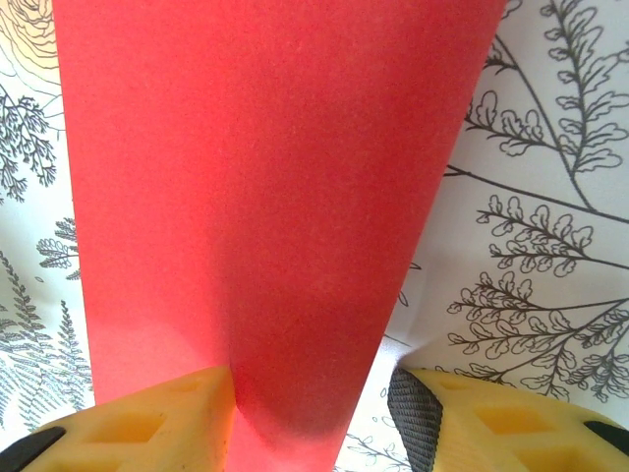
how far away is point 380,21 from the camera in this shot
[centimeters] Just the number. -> 5.8
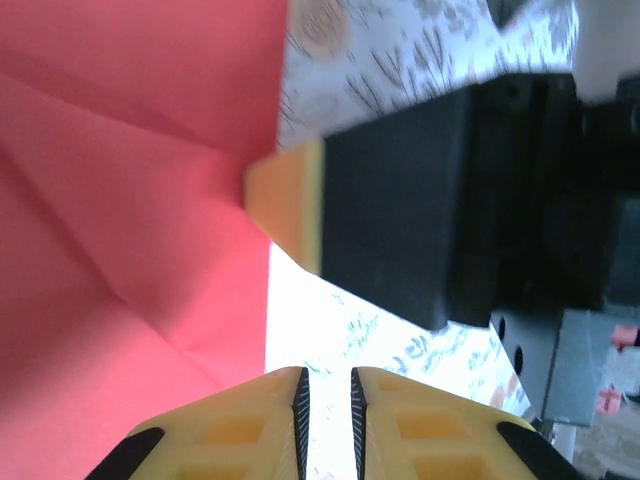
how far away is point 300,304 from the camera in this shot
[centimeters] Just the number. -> 15.1
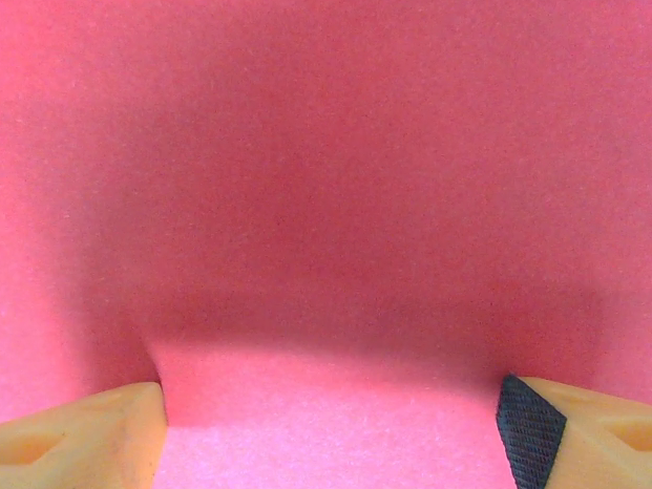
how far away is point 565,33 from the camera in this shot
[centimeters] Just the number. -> 6.6
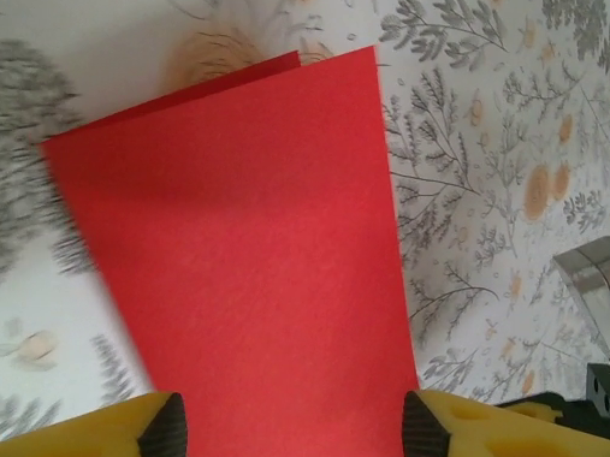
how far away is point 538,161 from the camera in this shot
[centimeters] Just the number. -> 32.2
